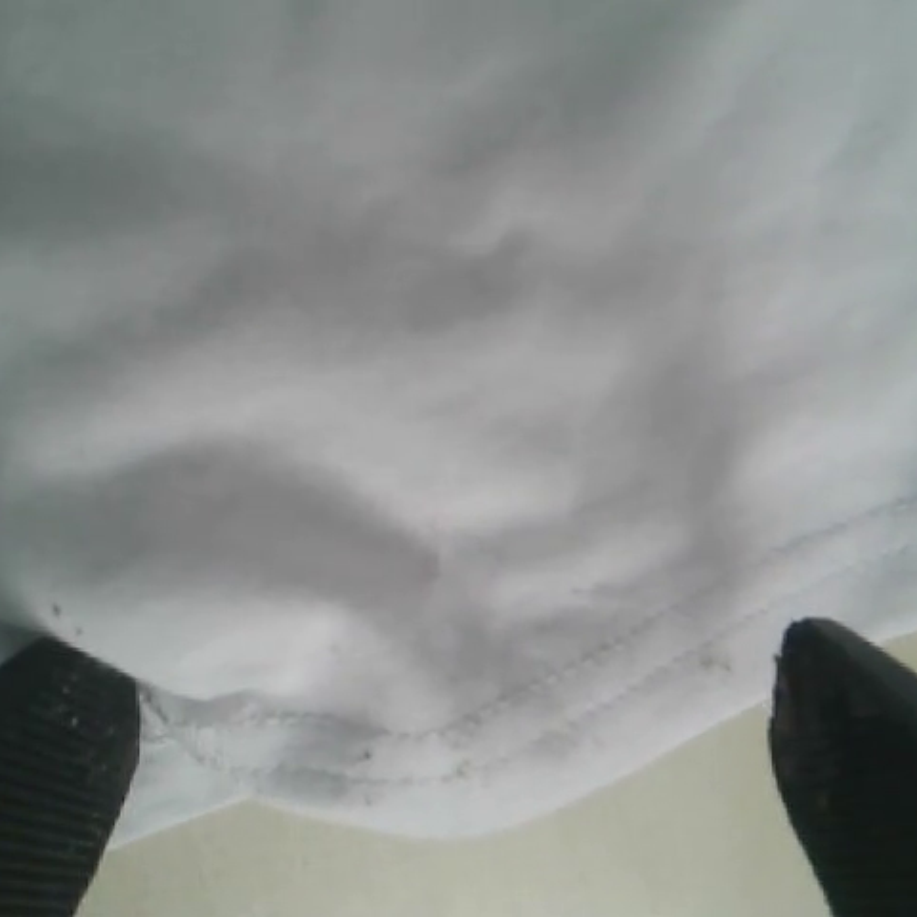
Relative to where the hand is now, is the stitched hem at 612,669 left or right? right
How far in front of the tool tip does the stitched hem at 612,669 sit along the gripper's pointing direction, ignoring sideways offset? approximately 1.3 centimetres
